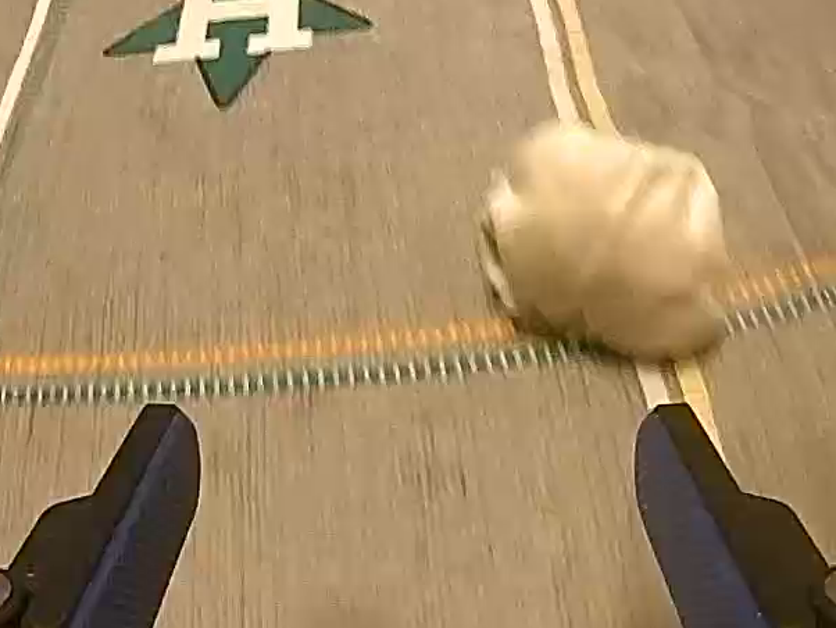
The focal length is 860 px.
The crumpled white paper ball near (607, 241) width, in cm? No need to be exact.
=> ~6 centimeters
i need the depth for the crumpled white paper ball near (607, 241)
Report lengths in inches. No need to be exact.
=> ~8 inches
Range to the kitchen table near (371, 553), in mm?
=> ~192 millimeters
